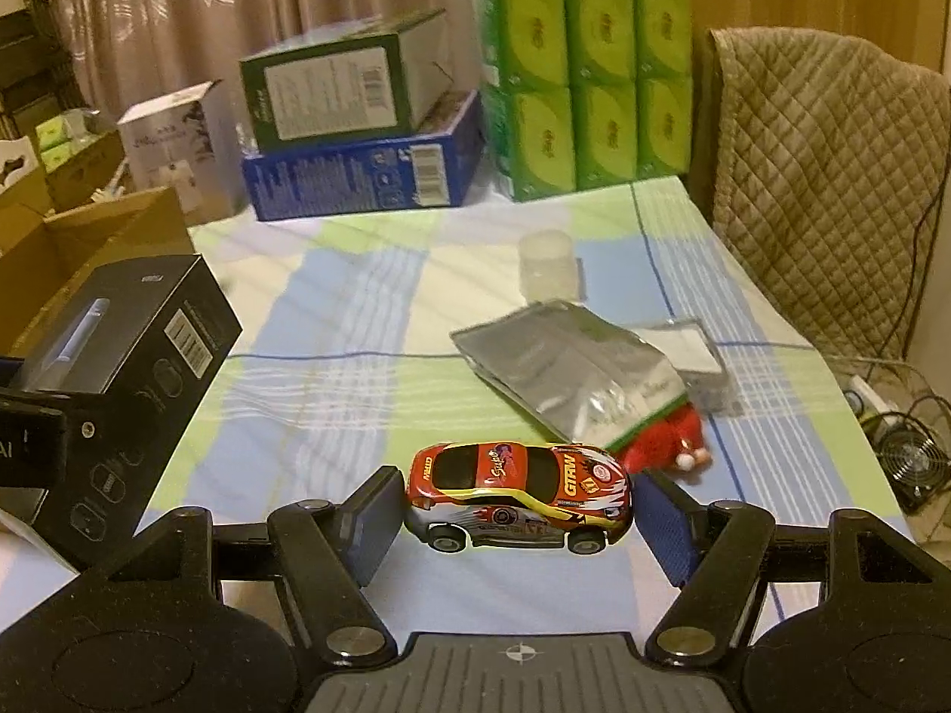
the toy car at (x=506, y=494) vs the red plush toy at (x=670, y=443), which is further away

red plush toy

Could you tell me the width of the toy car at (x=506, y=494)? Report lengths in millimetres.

26

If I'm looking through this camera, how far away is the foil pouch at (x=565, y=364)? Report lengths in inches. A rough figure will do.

14

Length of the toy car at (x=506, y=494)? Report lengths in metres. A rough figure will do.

0.05

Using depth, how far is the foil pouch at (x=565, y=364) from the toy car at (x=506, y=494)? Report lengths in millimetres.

219

